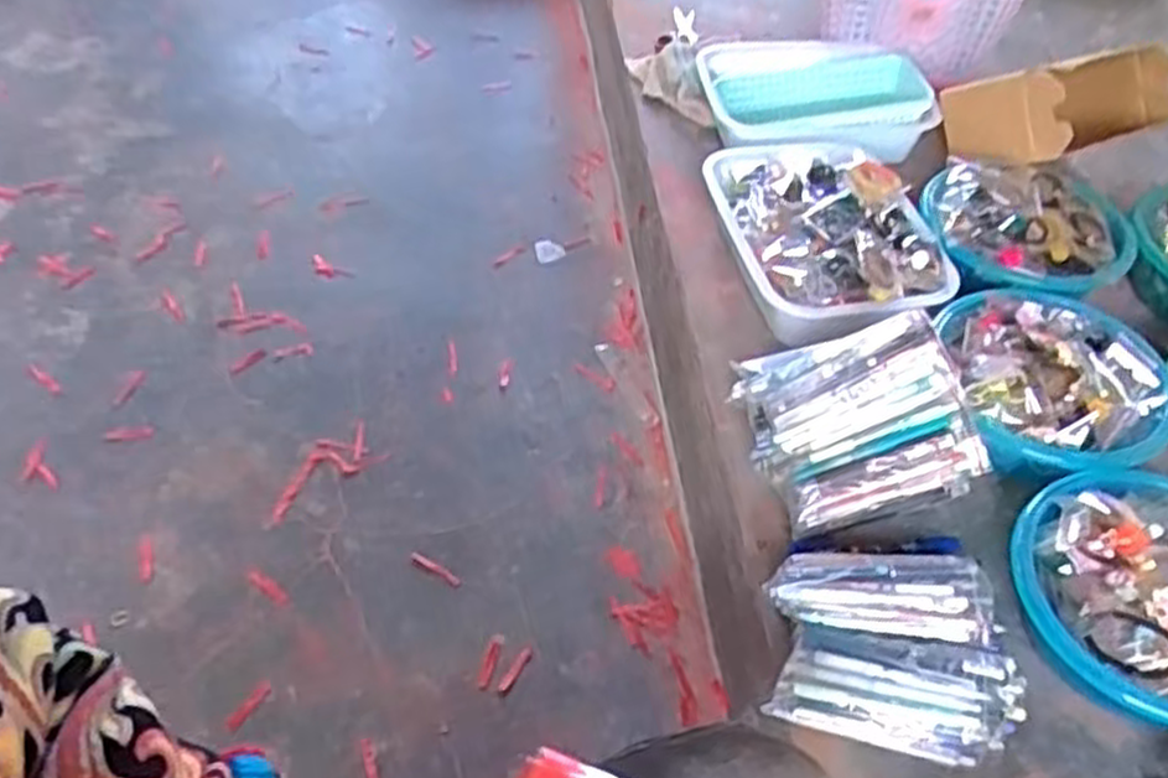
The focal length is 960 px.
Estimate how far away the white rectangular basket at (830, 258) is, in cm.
102.4
